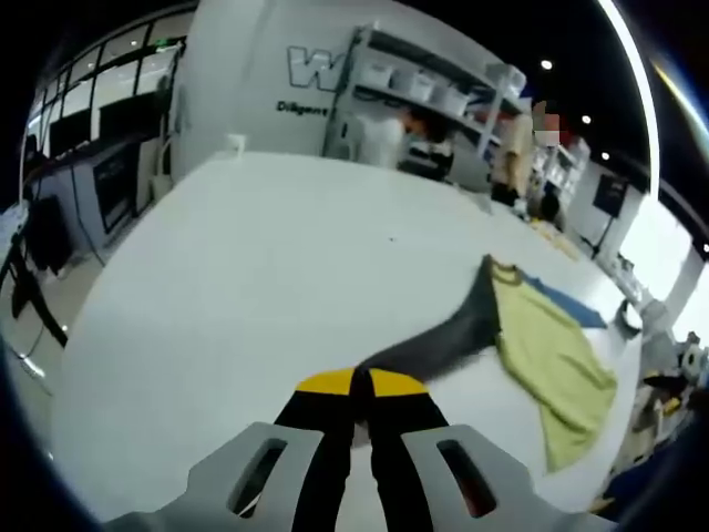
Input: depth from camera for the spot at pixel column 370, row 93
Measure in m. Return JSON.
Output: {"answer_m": 1.90}
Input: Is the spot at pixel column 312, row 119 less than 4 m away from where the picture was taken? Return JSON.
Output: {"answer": true}
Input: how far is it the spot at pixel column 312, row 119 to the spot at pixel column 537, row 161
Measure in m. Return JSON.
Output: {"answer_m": 3.11}
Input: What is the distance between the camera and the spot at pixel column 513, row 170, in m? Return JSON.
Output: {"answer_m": 1.25}
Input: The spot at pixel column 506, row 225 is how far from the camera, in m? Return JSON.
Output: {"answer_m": 0.82}
